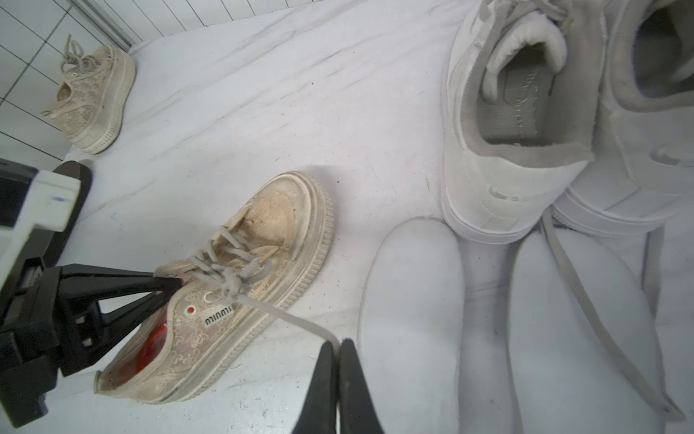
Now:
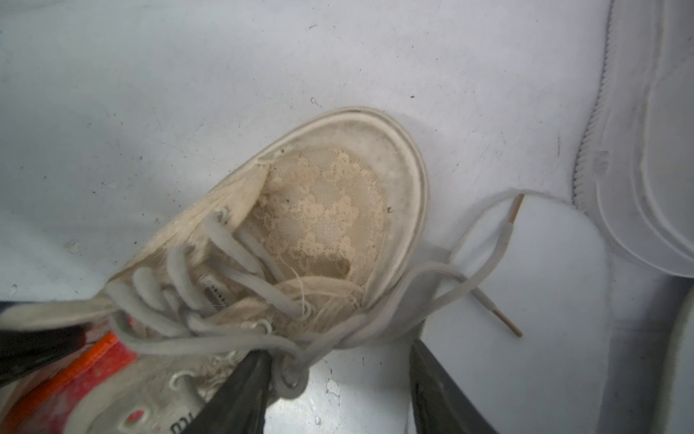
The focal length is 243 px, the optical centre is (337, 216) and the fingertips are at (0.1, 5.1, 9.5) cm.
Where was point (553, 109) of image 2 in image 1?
[420, 164]
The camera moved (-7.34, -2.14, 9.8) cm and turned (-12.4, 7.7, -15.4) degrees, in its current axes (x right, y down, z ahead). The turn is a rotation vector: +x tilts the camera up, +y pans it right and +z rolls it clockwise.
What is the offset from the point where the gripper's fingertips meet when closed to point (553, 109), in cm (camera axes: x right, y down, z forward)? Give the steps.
Same point in image 1: (420, 164)
Lens distortion: small
Without the rotation = (420, 164) rotated by (12.4, -7.7, 15.4) degrees = (407, 130)
Shift in x = 407 - 553 = -146 px
Pixels from centre = 407 - 337 = 70 px
Depth = (focal length · move right - pixels from centre · move ahead) / shift = (243 · (-7.34) - 70 · 9.8) / (-146) = (-1783.62 - 686) / (-146) = -2469.62 / (-146) = 16.9 cm
Right of the camera ≈ 15.0 cm
Down from the camera ≈ -6.9 cm
Offset = (right, down, depth) - fingertips = (15.0, -6.9, 16.9) - (0.1, 5.1, 9.5) = (14.9, -12.0, 7.4) cm
Between the fingers? no
